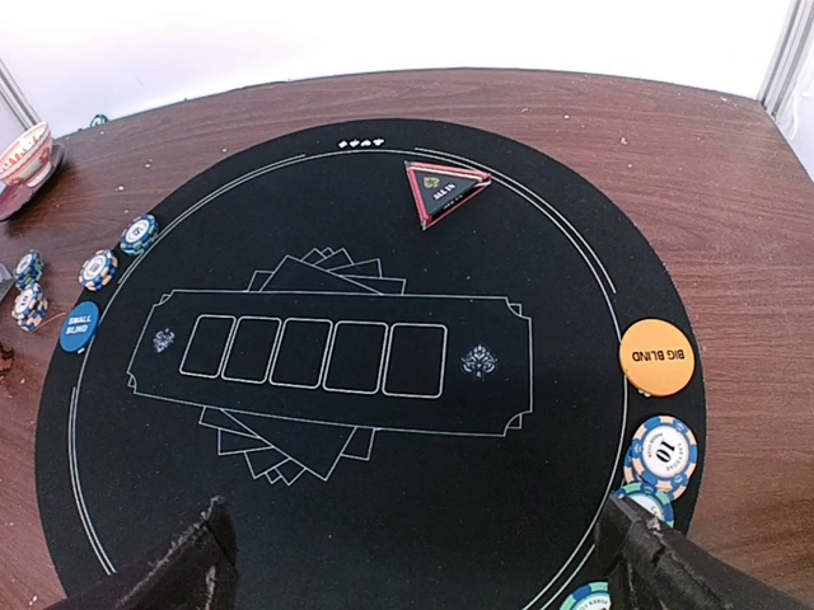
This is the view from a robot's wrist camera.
Centering the tool tip on the orange big blind button seen at <656, 356> calls for a sideways translation of 14 cm to the right.
Relative to the jaws, the side-to-side position of the blue button seen at <80, 324> is 28 cm to the left.
To be level with the orange big blind button seen at <656, 356>, the gripper must still advance 13 cm.
